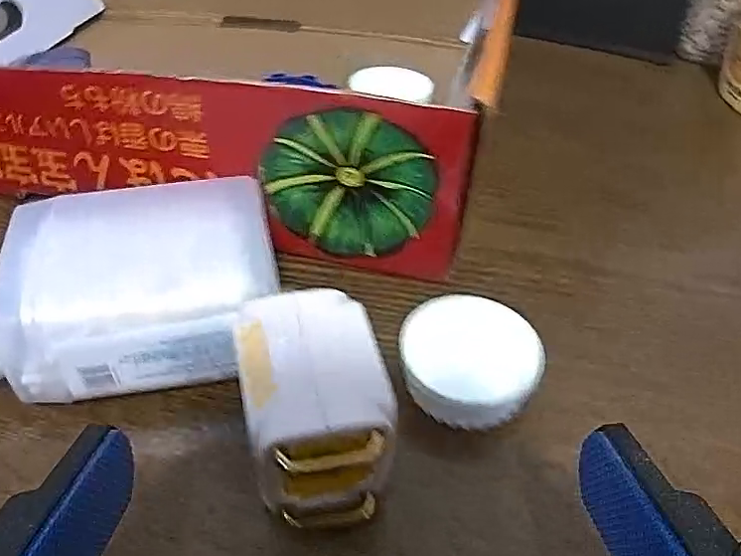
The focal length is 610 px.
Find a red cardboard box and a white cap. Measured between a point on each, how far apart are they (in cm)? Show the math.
Red cardboard box: pixel (181, 23), depth ≈ 40.2 cm
White cap: pixel (468, 355), depth ≈ 17.0 cm
Offset in the image plane ≈ 25.0 cm
Depth offset = 40.2 − 17.0 = 23.2 cm
Total distance = √(offset in the image plane² + depth offset²) = √(25.0² + 23.2²) = 34.1 cm
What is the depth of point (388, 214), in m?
0.196
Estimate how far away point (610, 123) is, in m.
0.314
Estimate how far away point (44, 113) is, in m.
0.204
